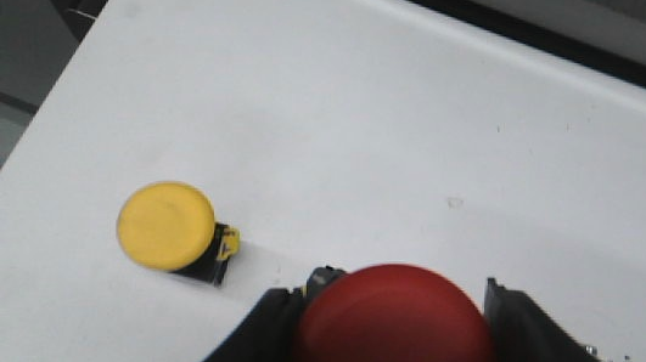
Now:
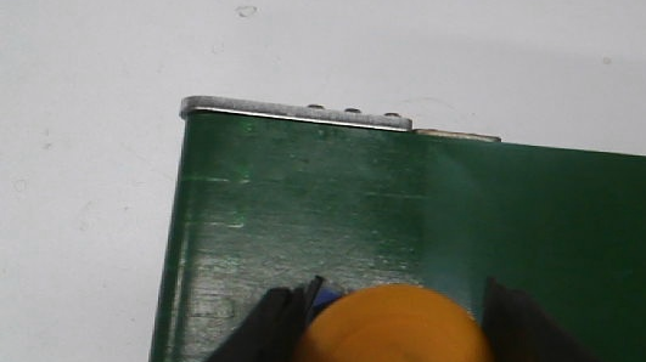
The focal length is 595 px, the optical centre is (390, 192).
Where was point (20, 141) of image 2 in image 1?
[256, 275]
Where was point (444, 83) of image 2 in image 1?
[610, 300]
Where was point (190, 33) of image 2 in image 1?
[406, 211]
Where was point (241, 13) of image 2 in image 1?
[449, 202]
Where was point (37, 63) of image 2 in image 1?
[282, 211]
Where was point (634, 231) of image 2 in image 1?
out of view
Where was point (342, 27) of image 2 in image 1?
[530, 231]
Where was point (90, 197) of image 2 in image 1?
hidden
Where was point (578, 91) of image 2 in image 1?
out of view
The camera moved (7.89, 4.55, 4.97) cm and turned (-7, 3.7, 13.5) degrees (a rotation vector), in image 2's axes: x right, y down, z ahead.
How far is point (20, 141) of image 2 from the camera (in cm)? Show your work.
Same point in image 1: (256, 275)
Lens distortion: small
Without the rotation = (256, 275) rotated by (7, -3.7, -13.5) degrees = (232, 237)
Disparity in x = 232 - 20 = 212 px
Pixels from centre = 232 - 390 = -158 px
Depth = (focal length * move right - pixels from centre * move ahead) / disparity = (595 * 7.89 - (-158) * 4.97) / 212 = (4694.55 - (-785.26)) / 212 = 5479.81 / 212 = 25.8 cm
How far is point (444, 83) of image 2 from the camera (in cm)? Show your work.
Same point in image 1: (610, 300)
Lens distortion: small
Without the rotation = (610, 300) rotated by (7, -3.7, -13.5) degrees = (576, 177)
Disparity in x = 576 - 444 = 132 px
Pixels from centre = 576 - 390 = 186 px
Depth = (focal length * move right - pixels from centre * move ahead) / disparity = (595 * 7.89 - 186 * 4.97) / 132 = (4694.55 - 924.42) / 132 = 3770.13 / 132 = 28.6 cm
